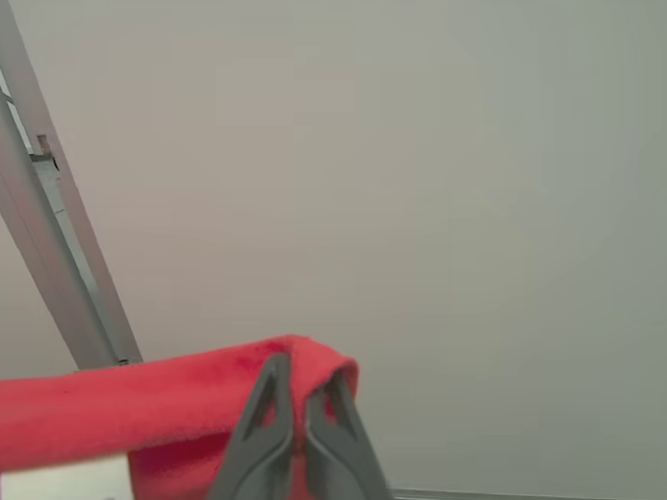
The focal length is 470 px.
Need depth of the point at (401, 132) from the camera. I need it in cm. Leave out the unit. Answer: 38.1
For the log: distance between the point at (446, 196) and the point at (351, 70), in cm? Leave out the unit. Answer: 11.9
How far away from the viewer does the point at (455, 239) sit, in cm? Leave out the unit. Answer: 40.4
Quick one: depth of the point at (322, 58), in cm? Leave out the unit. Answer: 36.9
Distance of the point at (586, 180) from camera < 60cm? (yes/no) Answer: Yes
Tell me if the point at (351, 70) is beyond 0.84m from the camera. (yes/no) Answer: No
